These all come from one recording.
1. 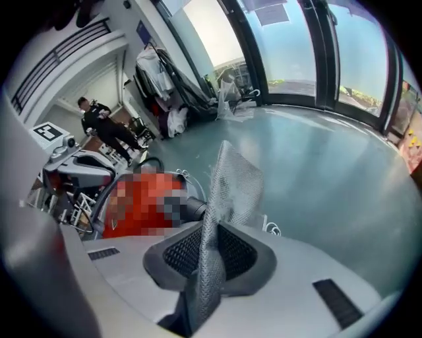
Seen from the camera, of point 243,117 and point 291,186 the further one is point 243,117.
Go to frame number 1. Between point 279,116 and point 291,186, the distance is 80.6cm.
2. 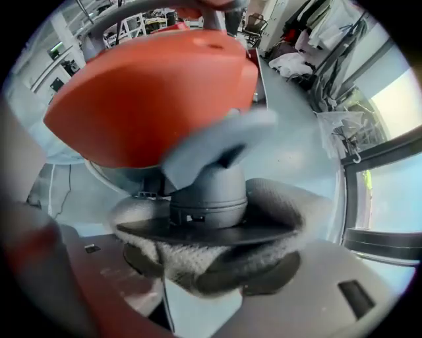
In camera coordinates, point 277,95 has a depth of 65.9cm.
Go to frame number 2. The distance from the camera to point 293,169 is 52.0cm.
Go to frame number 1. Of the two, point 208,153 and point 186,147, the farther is point 186,147.
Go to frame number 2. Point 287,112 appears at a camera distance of 62.4cm.
